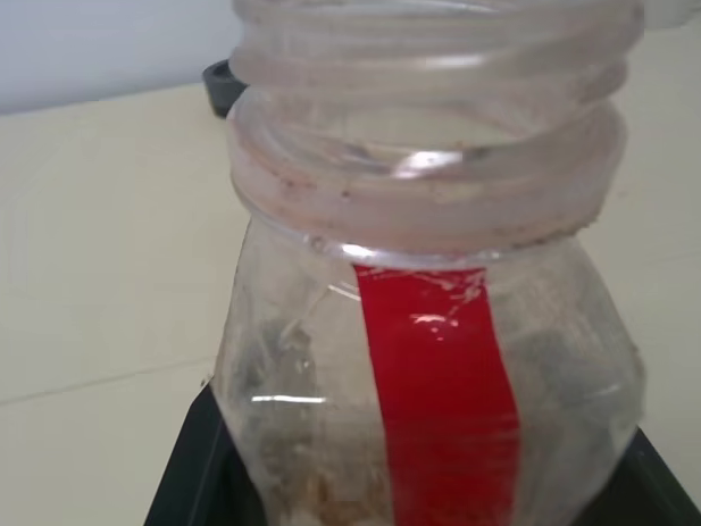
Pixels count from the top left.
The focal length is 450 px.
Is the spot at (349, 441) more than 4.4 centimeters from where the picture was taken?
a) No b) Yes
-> b
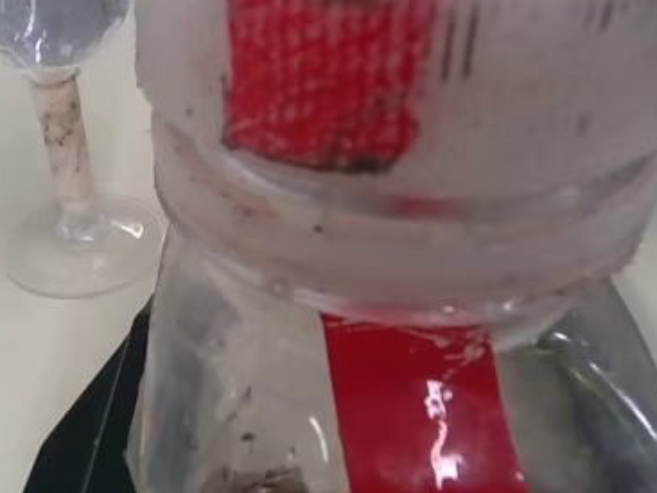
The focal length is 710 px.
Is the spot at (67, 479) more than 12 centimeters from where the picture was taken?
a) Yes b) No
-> b
